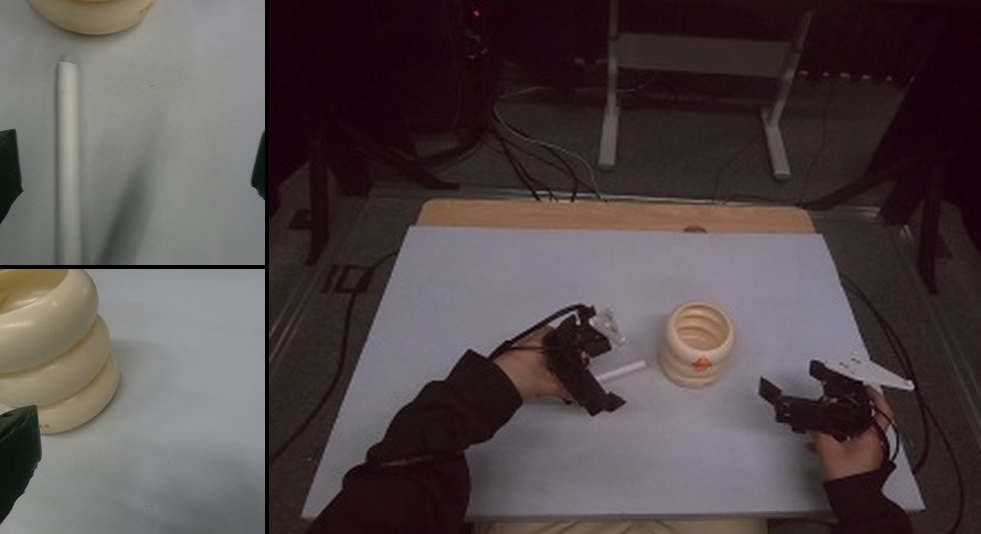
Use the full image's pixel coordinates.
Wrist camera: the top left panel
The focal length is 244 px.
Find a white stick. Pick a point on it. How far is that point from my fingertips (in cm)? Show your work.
Where the fingertips would meet: at (135, 144), depth ≈ 11.2 cm
White stick: at (67, 164), depth ≈ 15.0 cm
Forward = object depth − fingertip depth = 15.0 − 11.2 = 3.8 cm
Right of the fingertips ≈ -3.8 cm
Down from the fingertips ≈ 1.5 cm
Total distance = √(forward² + right² + down²) = √(3.8² + (-3.8)² + 1.5²) = 5.6 cm
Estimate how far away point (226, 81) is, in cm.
18.1
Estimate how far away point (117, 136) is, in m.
0.17
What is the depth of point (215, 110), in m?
0.17
